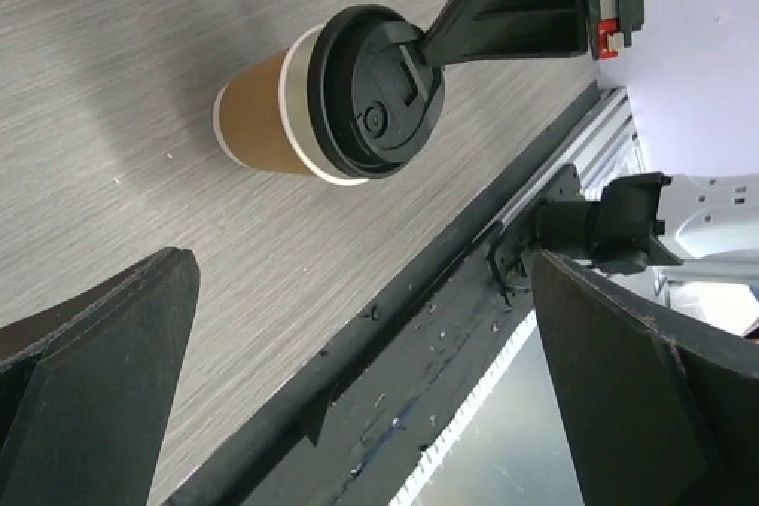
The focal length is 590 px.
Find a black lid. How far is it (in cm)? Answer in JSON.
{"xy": [377, 95], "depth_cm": 28.4}
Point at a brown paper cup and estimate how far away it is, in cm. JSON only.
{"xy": [261, 110], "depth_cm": 31.2}
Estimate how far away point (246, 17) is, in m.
0.387
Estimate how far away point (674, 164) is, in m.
0.847
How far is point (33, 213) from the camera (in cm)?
29.3
